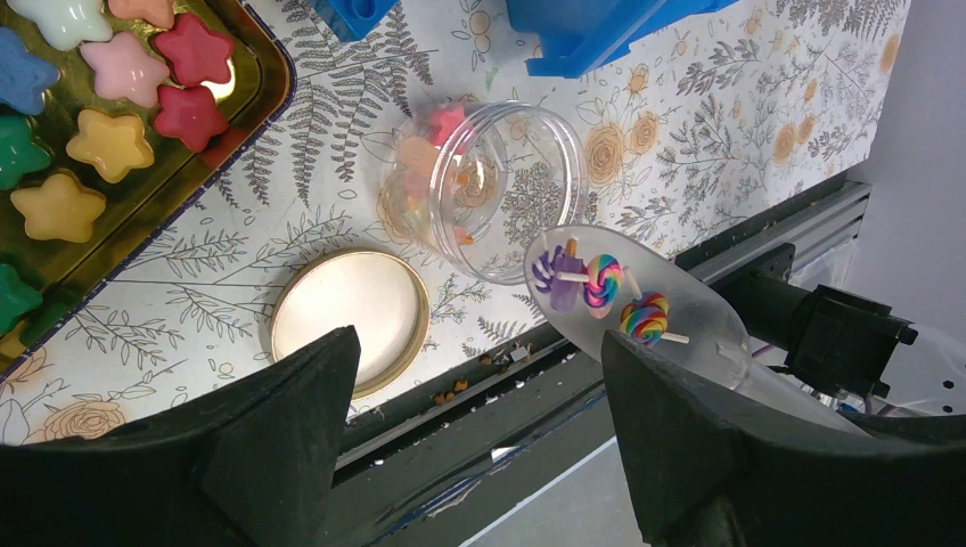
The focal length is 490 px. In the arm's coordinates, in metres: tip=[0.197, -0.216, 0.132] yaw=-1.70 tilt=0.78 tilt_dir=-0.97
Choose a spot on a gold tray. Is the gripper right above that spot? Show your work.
Gold tray: pixel (62, 268)
Going straight down, the gripper lands at: (332, 240)
Error right in the image ≈ -0.103 m
Error up in the image ≈ 0.011 m (measured parallel to the ground, though from here the point appears below the landing spot)
Image right, in the arm's axes = (cos(yaw), sin(yaw)) = (cos(-1.70), sin(-1.70)) = (-0.129, -0.992)
Image up, in the arm's axes = (-sin(yaw), cos(yaw)) = (0.992, -0.129)
Move = error right × image right + error up × image up = -0.103 × (-0.129, -0.992) + 0.011 × (0.992, -0.129) = (0.024, 0.101) m
Goal = tip + move = (0.197, -0.216) + (0.024, 0.101) = (0.221, -0.115) m
Length of the move = √(0.024² + 0.101²) = 0.104 m
Lined up (within 0.02 m)? 0.104 ≥ 0.02, so no
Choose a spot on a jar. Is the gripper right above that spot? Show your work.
Jar: pixel (484, 182)
Going straight down, the gripper lands at: (332, 240)
Error right in the image ≈ 0.091 m
Error up in the image ≈ 0.019 m
Image right, in the arm's axes = (cos(yaw), sin(yaw)) = (cos(-1.70), sin(-1.70)) = (-0.129, -0.992)
Image up, in the arm's axes = (-sin(yaw), cos(yaw)) = (0.992, -0.129)
Move = error right × image right + error up × image up = 0.091 × (-0.129, -0.992) + 0.019 × (0.992, -0.129) = (0.007, -0.093) m
Goal = tip + move = (0.197, -0.216) + (0.007, -0.093) = (0.204, -0.309) m
Length of the move = √(0.007² + (-0.093)²) = 0.093 m
Lined up (within 0.02 m)? 0.093 ≥ 0.02, so no
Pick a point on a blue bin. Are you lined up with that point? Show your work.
Blue bin: pixel (588, 29)
Going straight down, the gripper lands at: (332, 240)
Error right in the image ≈ 0.097 m
Error up in the image ≈ 0.094 m
Image right, in the arm's axes = (cos(yaw), sin(yaw)) = (cos(-1.70), sin(-1.70)) = (-0.129, -0.992)
Image up, in the arm's axes = (-sin(yaw), cos(yaw)) = (0.992, -0.129)
Move = error right × image right + error up × image up = 0.097 × (-0.129, -0.992) + 0.094 × (0.992, -0.129) = (0.081, -0.108) m
Goal = tip + move = (0.197, -0.216) + (0.081, -0.108) = (0.278, -0.324) m
Length of the move = √(0.081² + (-0.108)²) = 0.135 m
Lined up (within 0.02 m)? 0.135 ≥ 0.02, so no
